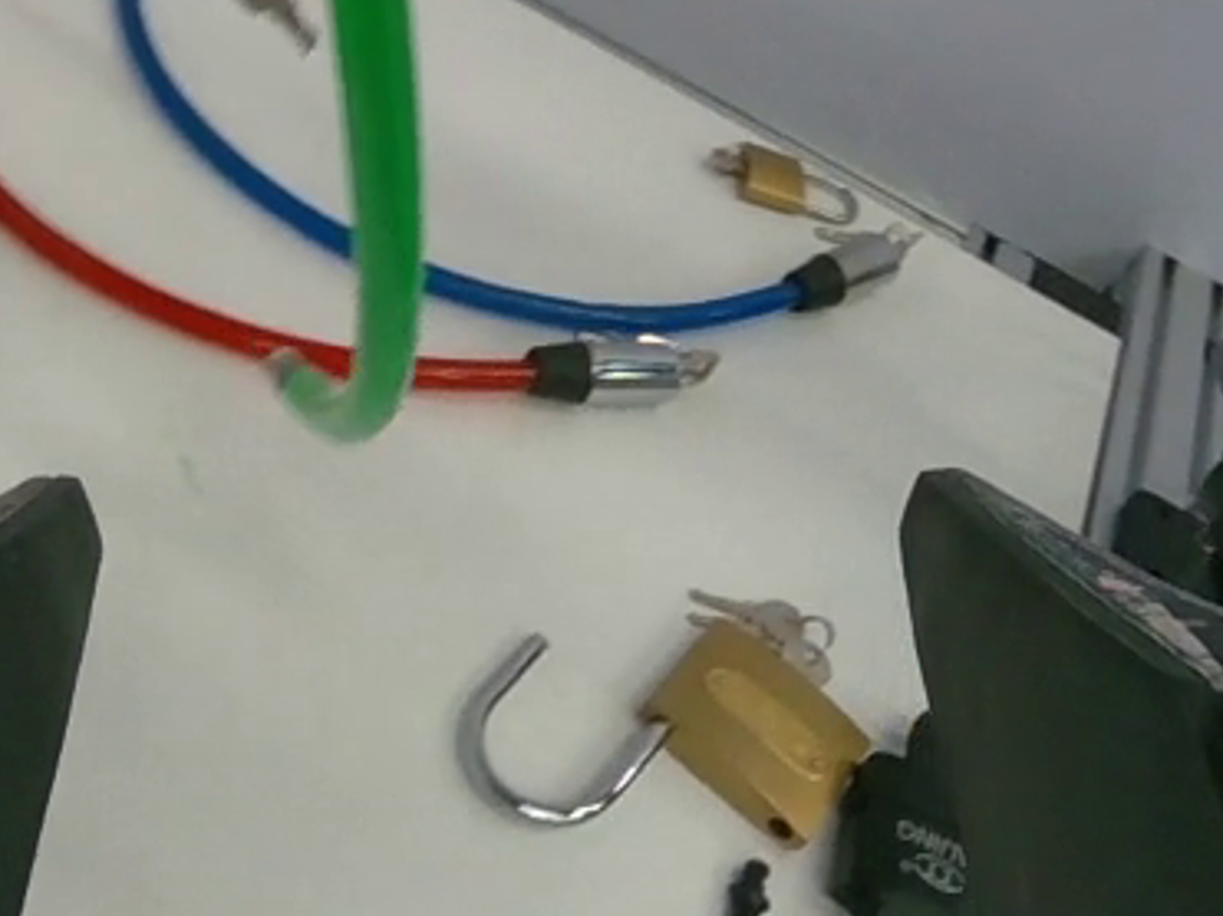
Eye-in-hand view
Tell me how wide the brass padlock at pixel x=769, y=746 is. roughly 0.067 m
